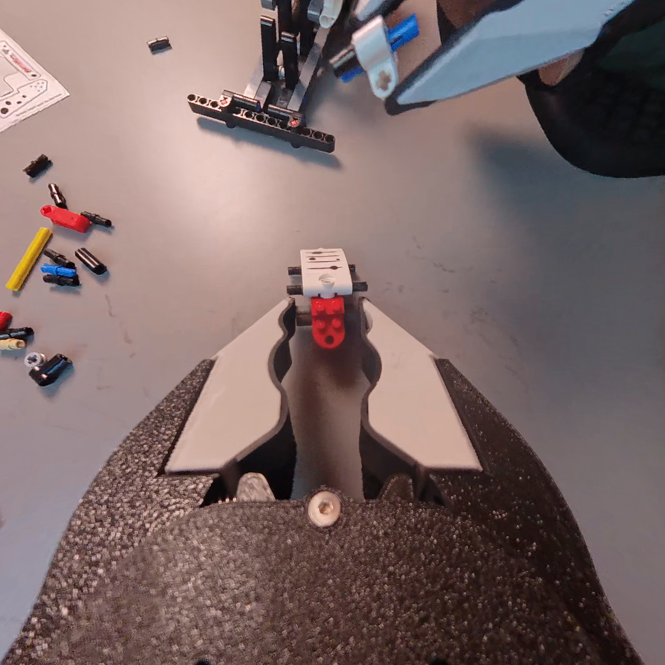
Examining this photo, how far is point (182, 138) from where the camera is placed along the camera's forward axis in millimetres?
191

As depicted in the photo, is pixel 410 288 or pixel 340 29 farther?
pixel 340 29

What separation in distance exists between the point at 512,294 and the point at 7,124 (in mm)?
344

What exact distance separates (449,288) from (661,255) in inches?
6.04

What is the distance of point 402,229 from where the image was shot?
0.182 metres

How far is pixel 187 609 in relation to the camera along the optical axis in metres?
0.041

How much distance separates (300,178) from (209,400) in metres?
0.165

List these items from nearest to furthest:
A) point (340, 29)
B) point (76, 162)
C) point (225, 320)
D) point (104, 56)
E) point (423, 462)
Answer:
point (423, 462) → point (225, 320) → point (76, 162) → point (104, 56) → point (340, 29)

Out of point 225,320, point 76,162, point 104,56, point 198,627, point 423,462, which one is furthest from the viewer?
point 104,56

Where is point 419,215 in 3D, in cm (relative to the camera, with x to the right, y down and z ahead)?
(5.8, -7.8, 18.6)

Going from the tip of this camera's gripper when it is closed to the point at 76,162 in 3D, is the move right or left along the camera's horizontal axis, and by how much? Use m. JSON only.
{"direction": "left", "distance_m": 0.165}

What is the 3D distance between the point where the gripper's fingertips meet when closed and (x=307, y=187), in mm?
91

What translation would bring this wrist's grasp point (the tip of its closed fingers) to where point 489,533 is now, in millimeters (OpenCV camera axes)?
(28, 50, -104)

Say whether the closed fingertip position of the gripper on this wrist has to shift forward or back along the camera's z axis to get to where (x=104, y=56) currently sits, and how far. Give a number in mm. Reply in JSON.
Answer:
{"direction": "forward", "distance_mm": 54}

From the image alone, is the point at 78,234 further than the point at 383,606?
Yes

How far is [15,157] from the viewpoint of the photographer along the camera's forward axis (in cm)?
17.7

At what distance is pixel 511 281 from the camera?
17.6cm

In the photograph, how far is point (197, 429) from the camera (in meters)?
0.071

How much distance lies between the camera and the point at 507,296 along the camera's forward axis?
17.3 cm

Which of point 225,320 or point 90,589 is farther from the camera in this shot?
point 225,320

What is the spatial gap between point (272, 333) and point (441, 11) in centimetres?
20.9

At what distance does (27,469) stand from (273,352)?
0.139 metres

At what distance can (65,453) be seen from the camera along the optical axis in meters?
0.134

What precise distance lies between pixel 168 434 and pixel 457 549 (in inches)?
2.63

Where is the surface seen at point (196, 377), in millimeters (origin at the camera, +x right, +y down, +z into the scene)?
(-43, 14, 87)

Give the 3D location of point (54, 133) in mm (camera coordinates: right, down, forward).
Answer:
(-184, -132, 184)

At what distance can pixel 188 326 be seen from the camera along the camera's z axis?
0.510 ft
